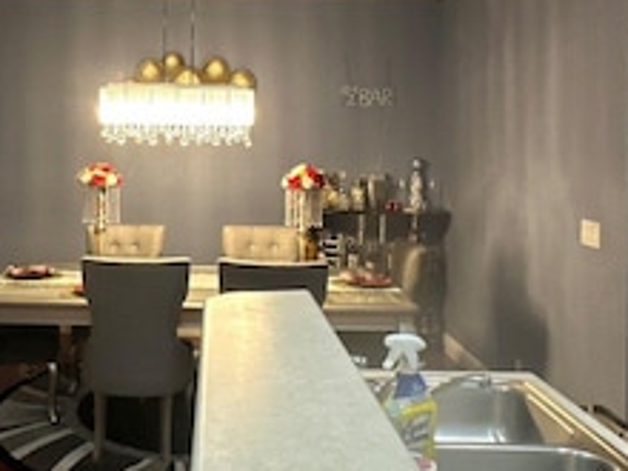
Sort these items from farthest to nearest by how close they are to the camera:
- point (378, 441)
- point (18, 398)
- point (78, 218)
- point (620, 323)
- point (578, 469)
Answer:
1. point (78, 218)
2. point (18, 398)
3. point (620, 323)
4. point (578, 469)
5. point (378, 441)

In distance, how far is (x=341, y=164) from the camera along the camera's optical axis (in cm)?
696

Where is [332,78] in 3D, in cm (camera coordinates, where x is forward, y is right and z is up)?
(691, 13, 117)

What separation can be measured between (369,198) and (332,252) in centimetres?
92

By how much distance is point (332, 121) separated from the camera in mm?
6940

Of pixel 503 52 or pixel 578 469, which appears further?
pixel 503 52

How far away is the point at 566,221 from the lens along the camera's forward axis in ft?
14.8

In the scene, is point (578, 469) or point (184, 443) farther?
point (184, 443)

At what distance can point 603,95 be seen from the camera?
4.02 metres

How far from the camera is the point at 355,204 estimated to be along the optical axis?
6.62m

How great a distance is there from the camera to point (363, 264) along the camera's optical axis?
21.0ft

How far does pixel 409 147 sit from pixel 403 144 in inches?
1.8

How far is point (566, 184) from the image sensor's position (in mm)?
4497

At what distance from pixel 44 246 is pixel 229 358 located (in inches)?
224

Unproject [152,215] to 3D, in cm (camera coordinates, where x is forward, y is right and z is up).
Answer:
(686, -121, 15)

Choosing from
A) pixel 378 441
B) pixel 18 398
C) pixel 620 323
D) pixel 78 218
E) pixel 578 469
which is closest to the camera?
pixel 378 441

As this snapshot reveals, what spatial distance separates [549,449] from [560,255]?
113 inches

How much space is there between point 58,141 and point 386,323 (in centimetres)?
353

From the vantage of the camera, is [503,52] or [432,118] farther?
[432,118]

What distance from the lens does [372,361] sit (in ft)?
13.9

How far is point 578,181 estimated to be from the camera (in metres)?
4.35

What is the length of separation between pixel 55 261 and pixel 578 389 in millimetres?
3956

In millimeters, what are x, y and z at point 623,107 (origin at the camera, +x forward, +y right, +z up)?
(3815, 1195, 515)
